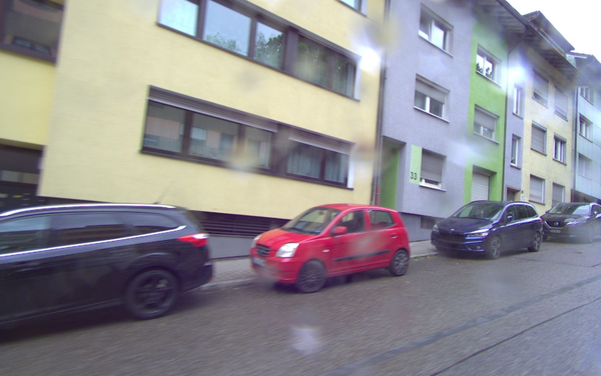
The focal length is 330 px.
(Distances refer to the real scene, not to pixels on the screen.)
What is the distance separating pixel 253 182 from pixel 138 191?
8.72 ft

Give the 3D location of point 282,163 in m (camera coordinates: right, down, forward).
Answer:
(-0.51, -0.66, 9.09)

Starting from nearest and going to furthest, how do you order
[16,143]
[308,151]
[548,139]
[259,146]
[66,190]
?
[66,190]
[16,143]
[259,146]
[308,151]
[548,139]

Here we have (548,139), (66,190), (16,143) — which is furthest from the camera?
(548,139)

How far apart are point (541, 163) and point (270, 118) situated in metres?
17.6

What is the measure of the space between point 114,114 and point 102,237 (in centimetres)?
348

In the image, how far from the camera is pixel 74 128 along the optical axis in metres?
6.42

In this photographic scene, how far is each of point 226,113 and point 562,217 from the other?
1383 centimetres

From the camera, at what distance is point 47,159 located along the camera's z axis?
244 inches

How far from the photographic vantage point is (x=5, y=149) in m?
6.98

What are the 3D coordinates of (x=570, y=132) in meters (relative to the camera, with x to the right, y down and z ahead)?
(17.56, -3.46, 21.04)

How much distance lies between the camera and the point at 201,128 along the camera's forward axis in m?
8.43

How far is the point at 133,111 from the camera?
699 cm

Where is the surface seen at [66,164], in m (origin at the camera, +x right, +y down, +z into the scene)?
(-4.46, -0.43, 6.36)

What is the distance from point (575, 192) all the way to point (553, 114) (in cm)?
582

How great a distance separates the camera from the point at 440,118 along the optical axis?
43.1 ft

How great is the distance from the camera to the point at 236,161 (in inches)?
332

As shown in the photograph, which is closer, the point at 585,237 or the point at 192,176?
the point at 192,176

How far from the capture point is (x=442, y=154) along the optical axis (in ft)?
43.7

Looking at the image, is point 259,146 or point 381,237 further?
point 259,146

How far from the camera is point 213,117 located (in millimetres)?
8627

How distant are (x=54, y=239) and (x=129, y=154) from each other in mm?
3260

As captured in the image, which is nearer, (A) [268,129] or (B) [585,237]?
(A) [268,129]
